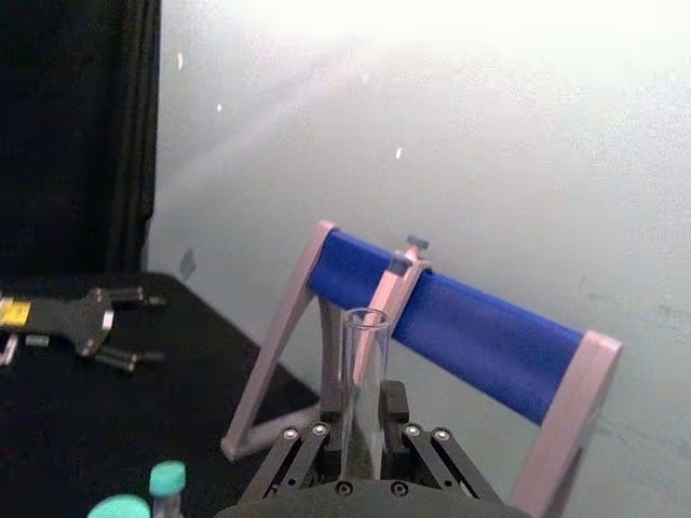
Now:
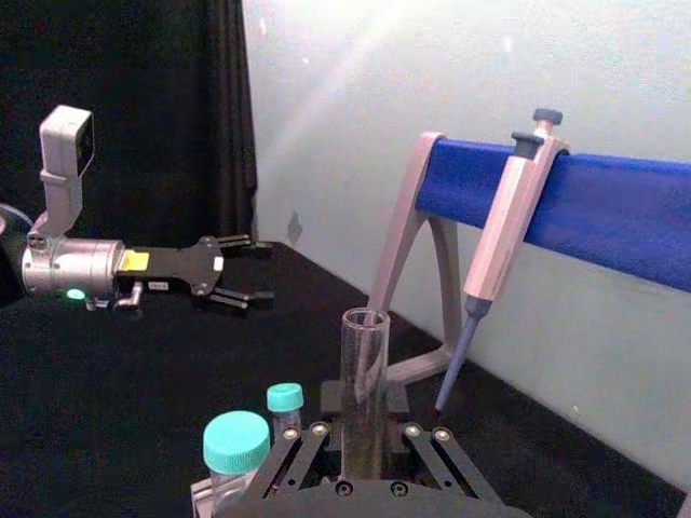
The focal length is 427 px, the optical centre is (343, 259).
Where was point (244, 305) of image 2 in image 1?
[131, 367]
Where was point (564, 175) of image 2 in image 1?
[426, 289]
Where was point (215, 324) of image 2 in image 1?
[91, 370]
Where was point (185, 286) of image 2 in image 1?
[68, 343]
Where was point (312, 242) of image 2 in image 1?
[205, 282]
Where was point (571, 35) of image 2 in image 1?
[446, 161]
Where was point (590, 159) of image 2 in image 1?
[446, 282]
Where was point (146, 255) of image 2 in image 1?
[26, 307]
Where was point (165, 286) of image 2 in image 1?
[45, 340]
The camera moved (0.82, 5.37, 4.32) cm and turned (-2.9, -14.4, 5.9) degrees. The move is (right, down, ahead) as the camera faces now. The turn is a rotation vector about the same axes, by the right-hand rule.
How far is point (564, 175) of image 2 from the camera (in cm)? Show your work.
In image 1: (426, 289)
Lens distortion: small
Corrected for the turn = (426, 289) rotated by (2.9, 14.4, -5.9) degrees = (547, 254)
Shift in y = 254 - 175 = 79 px
Pixels from centre = 254 - 259 = -5 px
Depth = (focal length · move down - pixels from centre · move ahead) / shift = (427 · 5.37 - (-5) · 4.32) / 79 = (2292.99 - (-21.6)) / 79 = 2314.59 / 79 = 29.3 cm
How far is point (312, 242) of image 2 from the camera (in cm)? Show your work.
In image 1: (205, 282)
Lens distortion: small
Corrected for the turn = (205, 282) rotated by (2.9, 14.4, -5.9) degrees = (319, 268)
Shift in y = 268 - 242 = 26 px
Pixels from centre = 268 - 259 = 9 px
Depth = (focal length · move down - pixels from centre · move ahead) / shift = (427 · 5.37 - 9 · 4.32) / 26 = (2292.99 - 38.88) / 26 = 2254.11 / 26 = 86.7 cm
